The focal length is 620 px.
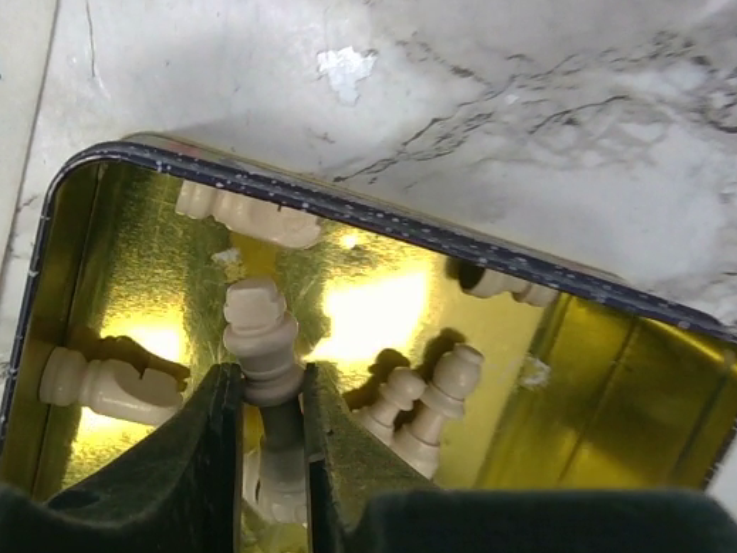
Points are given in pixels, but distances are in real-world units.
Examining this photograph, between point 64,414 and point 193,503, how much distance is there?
5.10 inches

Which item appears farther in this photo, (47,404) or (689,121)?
(689,121)

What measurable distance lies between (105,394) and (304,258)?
0.223ft

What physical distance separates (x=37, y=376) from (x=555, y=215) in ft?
0.506

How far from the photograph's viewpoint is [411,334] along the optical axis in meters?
0.193

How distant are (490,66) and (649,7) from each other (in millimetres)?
47

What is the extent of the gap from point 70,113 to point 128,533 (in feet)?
0.486

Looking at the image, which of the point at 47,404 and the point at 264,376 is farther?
the point at 47,404

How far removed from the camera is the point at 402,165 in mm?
182

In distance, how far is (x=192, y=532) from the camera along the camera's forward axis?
64 mm

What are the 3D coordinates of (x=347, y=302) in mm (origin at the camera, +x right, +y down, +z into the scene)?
(-7, 8, 186)

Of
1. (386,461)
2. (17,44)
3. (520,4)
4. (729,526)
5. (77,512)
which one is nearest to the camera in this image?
(729,526)

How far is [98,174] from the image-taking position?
0.510ft

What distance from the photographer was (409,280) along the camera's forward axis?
188 millimetres

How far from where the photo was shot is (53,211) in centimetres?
11.6

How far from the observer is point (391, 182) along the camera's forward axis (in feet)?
0.598

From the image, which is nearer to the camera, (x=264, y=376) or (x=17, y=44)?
(x=264, y=376)

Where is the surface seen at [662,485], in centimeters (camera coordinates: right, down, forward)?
(7.9, 5.7, 17.4)

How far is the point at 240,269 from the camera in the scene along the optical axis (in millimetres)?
177

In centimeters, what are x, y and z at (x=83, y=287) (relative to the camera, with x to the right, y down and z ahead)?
(-8.2, 0.3, 16.9)

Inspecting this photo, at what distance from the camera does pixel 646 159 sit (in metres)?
0.196

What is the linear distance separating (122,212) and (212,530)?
4.46 inches

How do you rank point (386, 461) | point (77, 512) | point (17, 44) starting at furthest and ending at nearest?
point (17, 44) > point (386, 461) > point (77, 512)
